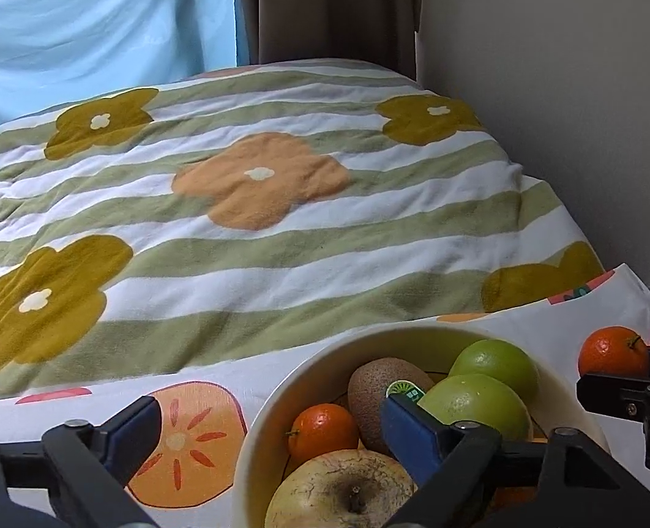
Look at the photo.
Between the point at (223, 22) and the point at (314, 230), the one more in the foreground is the point at (314, 230).
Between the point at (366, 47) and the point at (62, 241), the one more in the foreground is the point at (62, 241).
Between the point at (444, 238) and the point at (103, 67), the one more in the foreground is the point at (444, 238).
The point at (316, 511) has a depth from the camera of 0.155 m.
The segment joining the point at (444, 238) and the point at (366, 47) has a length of 0.921 m.
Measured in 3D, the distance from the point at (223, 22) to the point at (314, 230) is 0.998 m.
